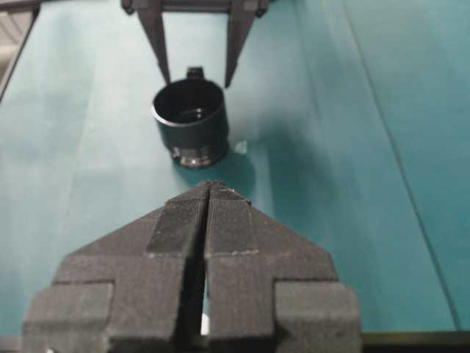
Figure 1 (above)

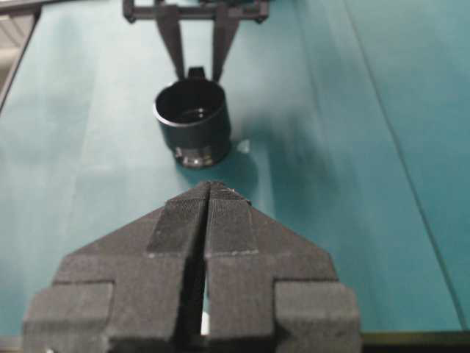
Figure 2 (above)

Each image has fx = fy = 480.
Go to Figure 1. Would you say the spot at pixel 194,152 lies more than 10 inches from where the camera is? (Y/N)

Y

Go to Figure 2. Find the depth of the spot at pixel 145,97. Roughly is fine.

22 inches

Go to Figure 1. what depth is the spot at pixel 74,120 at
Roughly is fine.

21 inches

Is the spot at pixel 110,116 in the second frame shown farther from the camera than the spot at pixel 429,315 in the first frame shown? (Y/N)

Y

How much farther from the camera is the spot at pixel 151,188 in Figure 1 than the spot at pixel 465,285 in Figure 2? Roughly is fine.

4 inches

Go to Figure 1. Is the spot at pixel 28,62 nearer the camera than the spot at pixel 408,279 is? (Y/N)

N

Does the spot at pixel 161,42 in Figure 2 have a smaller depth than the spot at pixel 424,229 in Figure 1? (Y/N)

N

